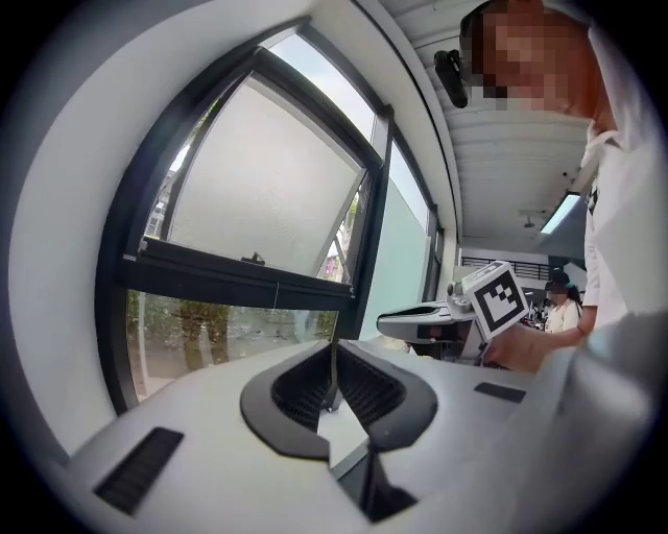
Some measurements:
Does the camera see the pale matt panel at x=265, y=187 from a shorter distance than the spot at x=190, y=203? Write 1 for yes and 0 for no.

0

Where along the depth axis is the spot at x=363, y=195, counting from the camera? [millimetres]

874mm

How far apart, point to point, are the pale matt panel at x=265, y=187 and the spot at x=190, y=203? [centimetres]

32.5cm

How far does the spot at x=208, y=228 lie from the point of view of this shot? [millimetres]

553mm

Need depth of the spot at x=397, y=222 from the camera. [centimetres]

128.5cm

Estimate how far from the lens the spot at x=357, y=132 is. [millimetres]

647mm

